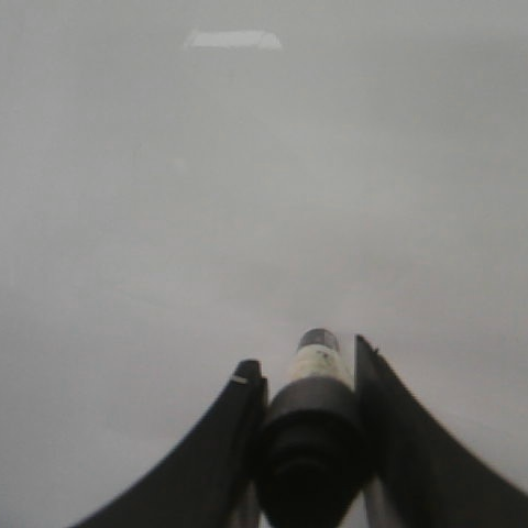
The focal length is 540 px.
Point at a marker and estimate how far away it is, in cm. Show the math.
Position in the image: (316, 413)
Edge pixels: (255, 438), (360, 423)
Apparent size = sqrt((360 - 255)^2 + (438 - 423)^2) = 106 px
Actual size: about 1.7 cm
Depth = focal length * actual size / apparent size = 540 * 1.7 / 106 = 8.7 cm
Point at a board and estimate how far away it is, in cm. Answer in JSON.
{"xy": [307, 198], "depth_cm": 22.3}
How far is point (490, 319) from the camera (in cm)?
21.0
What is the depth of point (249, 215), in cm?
23.0
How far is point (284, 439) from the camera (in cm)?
8.3
